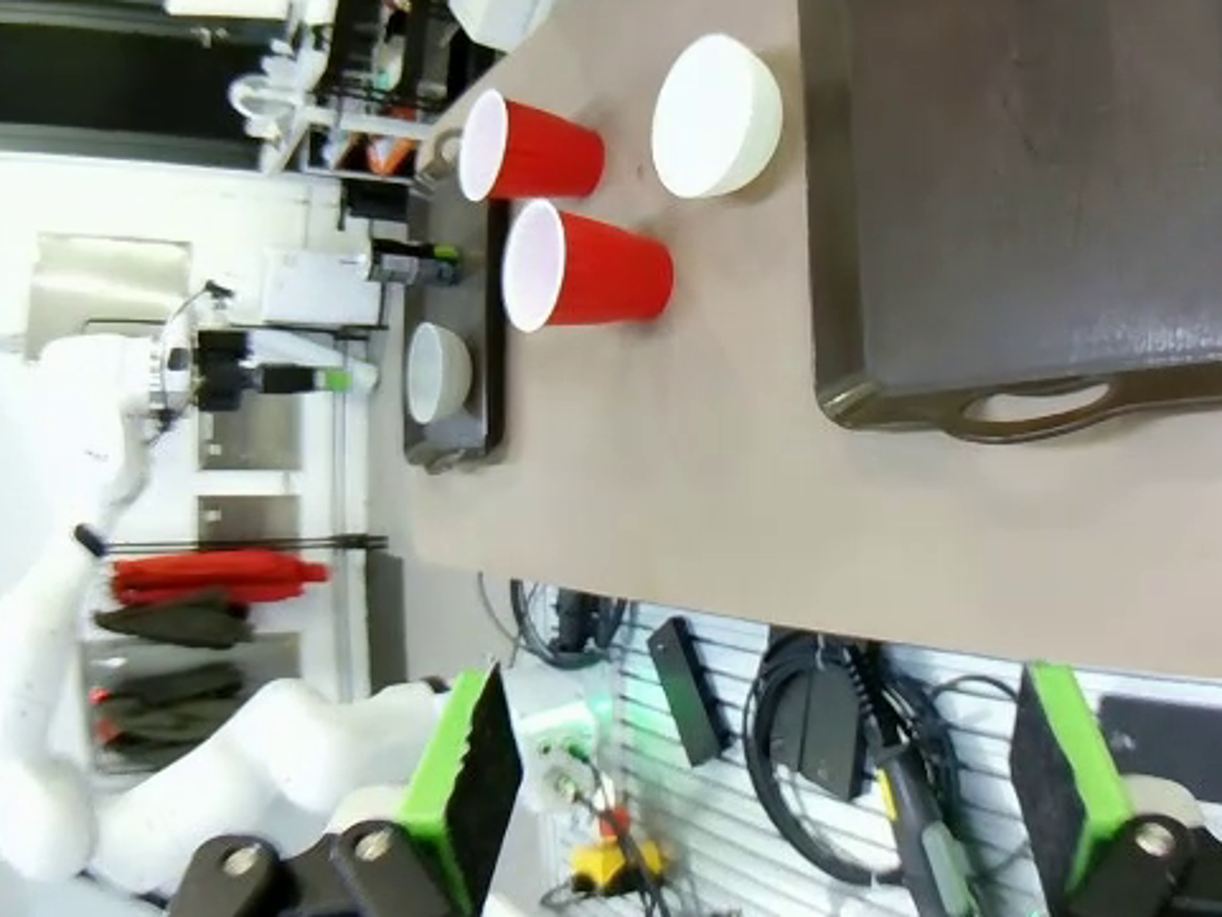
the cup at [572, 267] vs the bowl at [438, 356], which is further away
The bowl.
